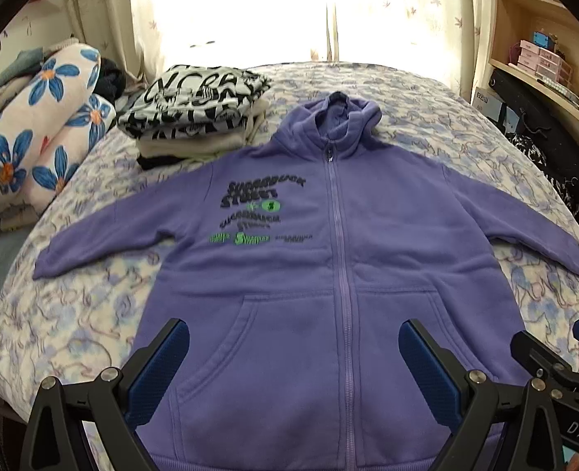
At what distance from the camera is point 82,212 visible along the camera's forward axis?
0.448 metres

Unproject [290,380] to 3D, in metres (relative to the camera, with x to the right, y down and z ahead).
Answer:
(0.000, 0.133, 0.208)

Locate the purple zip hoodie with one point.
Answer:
(333, 267)

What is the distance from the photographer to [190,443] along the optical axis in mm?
156

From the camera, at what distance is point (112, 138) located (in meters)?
0.684

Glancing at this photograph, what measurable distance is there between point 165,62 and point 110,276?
1378mm

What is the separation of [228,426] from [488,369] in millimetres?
275

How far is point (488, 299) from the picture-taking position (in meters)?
0.248

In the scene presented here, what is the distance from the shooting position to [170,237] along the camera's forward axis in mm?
373

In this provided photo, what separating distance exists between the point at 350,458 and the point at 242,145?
1.773 ft

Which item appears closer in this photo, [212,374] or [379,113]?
[212,374]

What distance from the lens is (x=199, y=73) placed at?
53.0 cm

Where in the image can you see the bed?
(437,106)

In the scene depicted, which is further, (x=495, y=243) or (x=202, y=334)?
(x=495, y=243)

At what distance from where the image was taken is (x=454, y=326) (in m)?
0.231

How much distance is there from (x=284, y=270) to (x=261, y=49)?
1340 millimetres

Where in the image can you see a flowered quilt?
(33, 135)

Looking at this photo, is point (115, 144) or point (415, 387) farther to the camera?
point (115, 144)

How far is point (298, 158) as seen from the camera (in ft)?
1.570

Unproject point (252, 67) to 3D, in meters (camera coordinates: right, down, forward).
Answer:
(-0.191, -0.878, 1.104)
